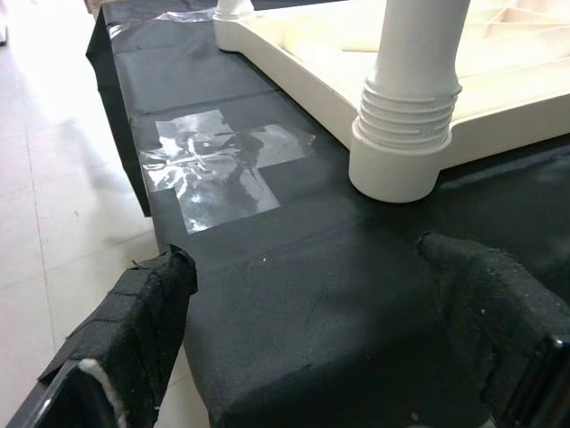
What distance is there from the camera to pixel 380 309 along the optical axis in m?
0.160

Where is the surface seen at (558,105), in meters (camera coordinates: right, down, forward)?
(0.181, -0.072, 0.239)

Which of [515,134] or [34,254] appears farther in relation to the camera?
[34,254]

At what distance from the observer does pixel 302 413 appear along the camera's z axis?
14.3 centimetres

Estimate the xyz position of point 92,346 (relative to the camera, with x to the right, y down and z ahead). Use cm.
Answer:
(-3.3, 2.2, 6.2)

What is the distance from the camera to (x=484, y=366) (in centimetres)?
7.4

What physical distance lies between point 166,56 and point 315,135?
0.259 meters

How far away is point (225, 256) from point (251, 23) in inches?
13.44

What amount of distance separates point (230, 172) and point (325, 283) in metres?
0.110

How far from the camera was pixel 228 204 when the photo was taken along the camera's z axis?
0.219 metres

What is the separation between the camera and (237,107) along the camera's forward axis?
0.321m

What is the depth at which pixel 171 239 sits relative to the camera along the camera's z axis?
20.0 cm

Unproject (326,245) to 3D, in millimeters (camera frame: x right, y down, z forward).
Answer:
(21, 16, 190)

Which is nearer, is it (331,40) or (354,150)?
(354,150)

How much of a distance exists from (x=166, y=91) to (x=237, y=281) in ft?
0.821

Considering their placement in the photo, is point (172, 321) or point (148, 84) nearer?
point (172, 321)

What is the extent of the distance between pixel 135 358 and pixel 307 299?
0.342 feet

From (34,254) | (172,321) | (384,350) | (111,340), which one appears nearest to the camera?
(111,340)

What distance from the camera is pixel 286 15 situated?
448 millimetres

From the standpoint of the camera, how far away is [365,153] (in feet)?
0.671

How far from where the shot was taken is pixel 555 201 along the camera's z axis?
20.9 cm

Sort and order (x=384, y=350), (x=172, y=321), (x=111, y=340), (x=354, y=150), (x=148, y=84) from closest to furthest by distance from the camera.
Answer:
(x=111, y=340), (x=172, y=321), (x=384, y=350), (x=354, y=150), (x=148, y=84)

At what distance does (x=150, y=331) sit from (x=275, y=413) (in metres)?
0.085
